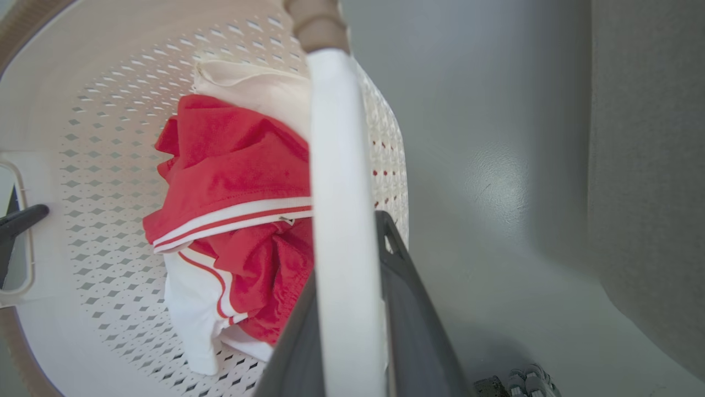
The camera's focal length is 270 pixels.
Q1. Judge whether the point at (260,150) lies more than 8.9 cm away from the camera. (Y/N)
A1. Y

